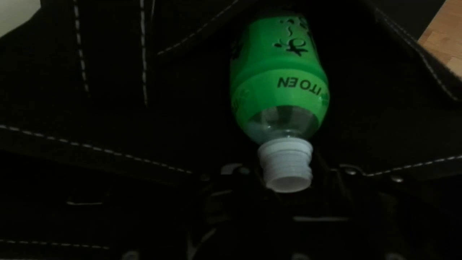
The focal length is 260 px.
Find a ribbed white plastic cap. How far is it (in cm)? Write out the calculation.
Location: (284, 152)
Opposite edges: (285, 137), (285, 192)
Size in pixels = 192 - 137 = 55 px
True size ~ 3.2 cm
Depth = focal length * true size / size in pixels = 260 * 3.2 / 55 = 15.1 cm
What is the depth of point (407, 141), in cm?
16.9
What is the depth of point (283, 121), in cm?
16.1
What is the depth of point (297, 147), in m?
0.154
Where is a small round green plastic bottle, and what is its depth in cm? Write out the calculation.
Location: (279, 90)
Opposite edges: (232, 108), (329, 95)
Size in pixels = sqrt((329 - 232)**2 + (108 - 95)**2) = 98 px
True size ~ 6.3 cm
Depth = focal length * true size / size in pixels = 260 * 6.3 / 98 = 16.7 cm
